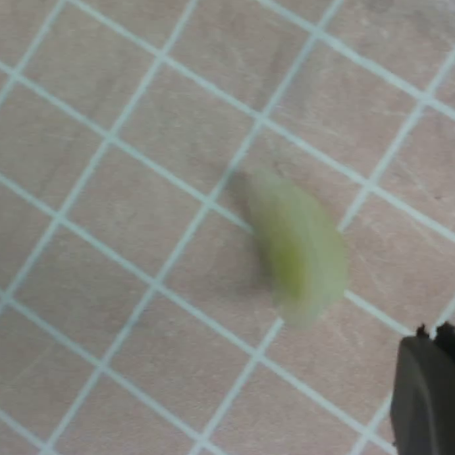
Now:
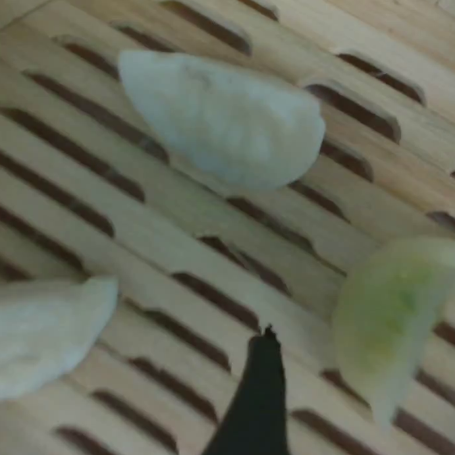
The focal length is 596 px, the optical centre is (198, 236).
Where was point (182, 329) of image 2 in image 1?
out of view
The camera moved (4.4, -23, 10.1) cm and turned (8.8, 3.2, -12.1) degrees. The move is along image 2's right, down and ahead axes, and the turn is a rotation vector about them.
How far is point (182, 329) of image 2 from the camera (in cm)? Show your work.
In image 1: out of view, so can't triangulate
Depth by eye ≈ 17.6 cm
